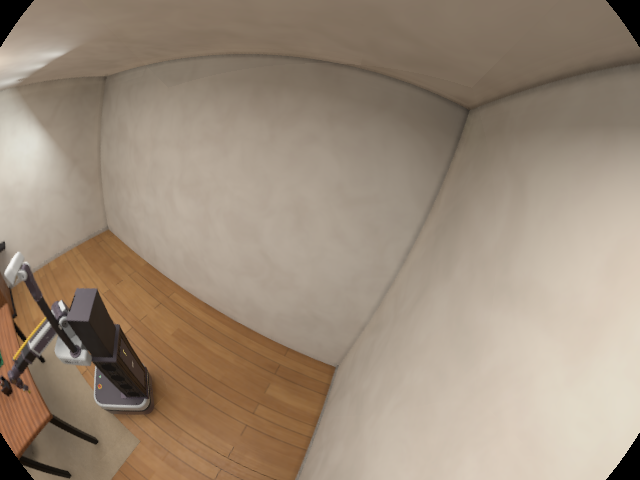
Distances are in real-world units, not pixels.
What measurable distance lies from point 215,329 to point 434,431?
245.3 cm

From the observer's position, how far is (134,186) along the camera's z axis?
84.52 inches

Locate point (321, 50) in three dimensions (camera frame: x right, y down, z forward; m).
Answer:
(0.008, -1.064, 0.950)

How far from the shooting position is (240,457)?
116.5 cm

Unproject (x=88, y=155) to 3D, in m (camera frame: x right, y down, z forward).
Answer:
(-3.620, -1.322, 1.986)

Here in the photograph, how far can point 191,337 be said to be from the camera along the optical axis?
6.711ft

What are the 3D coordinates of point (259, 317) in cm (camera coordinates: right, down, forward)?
(-65.6, 84.0, 228.2)

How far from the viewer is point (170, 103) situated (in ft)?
5.083

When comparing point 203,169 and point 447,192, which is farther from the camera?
point 203,169

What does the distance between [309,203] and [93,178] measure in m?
3.769

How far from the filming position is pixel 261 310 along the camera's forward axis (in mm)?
2220

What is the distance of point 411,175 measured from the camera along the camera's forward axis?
1.305 metres

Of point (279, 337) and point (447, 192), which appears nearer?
point (447, 192)

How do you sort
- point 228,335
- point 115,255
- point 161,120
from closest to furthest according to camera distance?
1. point 161,120
2. point 228,335
3. point 115,255

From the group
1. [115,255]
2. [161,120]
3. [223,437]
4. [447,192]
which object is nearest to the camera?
[447,192]

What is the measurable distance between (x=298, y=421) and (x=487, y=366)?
198.5 centimetres

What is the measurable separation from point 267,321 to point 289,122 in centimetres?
193.1

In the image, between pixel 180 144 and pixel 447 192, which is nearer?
pixel 447 192

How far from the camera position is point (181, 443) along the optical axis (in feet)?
3.508

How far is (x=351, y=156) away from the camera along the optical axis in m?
1.369

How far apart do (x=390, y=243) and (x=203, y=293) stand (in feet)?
7.286

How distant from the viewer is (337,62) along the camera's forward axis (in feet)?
3.650

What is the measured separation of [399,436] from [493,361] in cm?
43.5
